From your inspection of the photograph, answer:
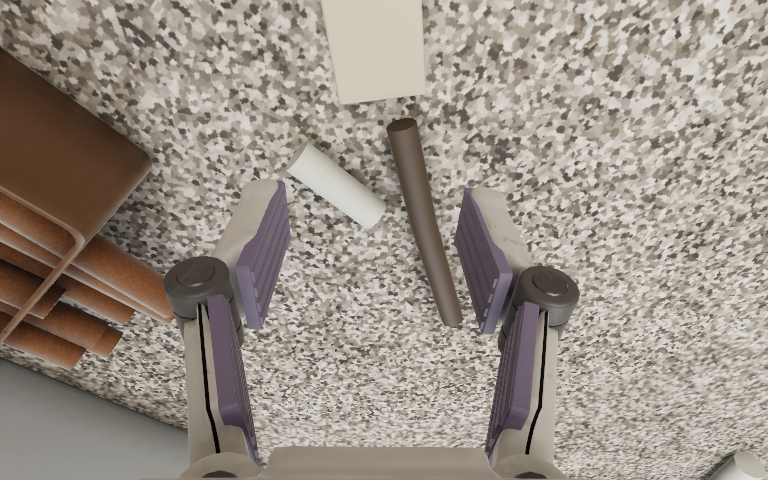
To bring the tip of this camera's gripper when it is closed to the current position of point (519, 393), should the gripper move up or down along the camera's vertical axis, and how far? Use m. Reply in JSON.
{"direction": "down", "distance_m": 0.032}

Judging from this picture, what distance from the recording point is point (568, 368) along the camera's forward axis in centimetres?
44.7

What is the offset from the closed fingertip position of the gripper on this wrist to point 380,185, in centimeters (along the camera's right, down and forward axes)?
(0.1, -3.7, 16.4)

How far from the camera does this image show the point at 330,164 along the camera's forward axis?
0.27 m

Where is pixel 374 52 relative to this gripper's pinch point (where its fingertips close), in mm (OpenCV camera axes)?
(-2, -106, 103)

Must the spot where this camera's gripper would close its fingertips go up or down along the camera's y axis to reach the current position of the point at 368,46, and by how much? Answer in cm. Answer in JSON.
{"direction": "up", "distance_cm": 10.9}

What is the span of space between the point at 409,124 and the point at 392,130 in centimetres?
1.1

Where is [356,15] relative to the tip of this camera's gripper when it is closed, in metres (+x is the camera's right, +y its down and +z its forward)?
(-0.012, -0.122, 0.091)

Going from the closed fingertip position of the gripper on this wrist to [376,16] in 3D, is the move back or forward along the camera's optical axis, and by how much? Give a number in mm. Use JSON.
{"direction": "forward", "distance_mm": 92}

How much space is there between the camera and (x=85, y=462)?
409 millimetres

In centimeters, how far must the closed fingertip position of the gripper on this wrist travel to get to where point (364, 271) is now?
21.8

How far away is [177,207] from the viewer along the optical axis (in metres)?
0.31

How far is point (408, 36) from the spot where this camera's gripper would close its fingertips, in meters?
0.15

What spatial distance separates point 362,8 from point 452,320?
0.827ft

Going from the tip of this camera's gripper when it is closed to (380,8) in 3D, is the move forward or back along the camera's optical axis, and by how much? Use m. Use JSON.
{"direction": "forward", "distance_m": 0.090}

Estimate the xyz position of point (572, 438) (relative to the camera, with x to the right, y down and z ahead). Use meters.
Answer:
(0.249, 0.263, 0.545)

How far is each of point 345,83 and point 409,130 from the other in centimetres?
4.8

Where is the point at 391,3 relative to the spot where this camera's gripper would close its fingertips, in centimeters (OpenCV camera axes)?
(0.7, -12.6, 8.8)

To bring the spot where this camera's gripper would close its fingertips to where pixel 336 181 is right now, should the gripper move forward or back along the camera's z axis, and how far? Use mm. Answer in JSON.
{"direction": "forward", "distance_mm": 137}

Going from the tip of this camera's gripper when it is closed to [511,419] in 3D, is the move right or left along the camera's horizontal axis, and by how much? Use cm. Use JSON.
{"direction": "right", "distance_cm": 2.7}
